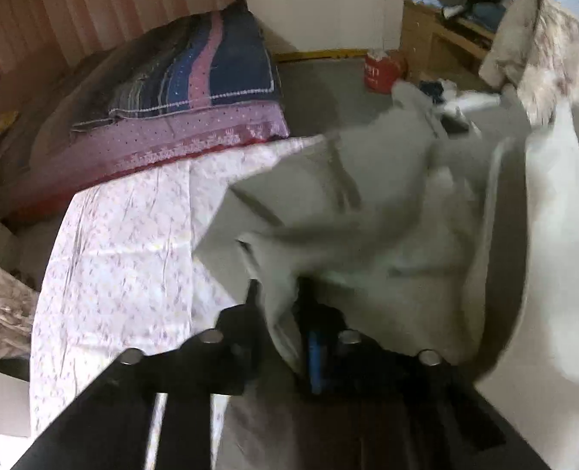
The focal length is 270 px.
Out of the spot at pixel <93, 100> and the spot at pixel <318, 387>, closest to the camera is the spot at pixel <318, 387>.
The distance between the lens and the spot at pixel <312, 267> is 5 in.
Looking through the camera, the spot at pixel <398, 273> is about 6 in away.
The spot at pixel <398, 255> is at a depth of 6 in.
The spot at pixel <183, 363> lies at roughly 3 in from the camera.
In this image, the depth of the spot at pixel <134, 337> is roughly 6 in.
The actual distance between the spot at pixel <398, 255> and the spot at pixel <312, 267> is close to 2 in.
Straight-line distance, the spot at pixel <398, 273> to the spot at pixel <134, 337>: 7 in.
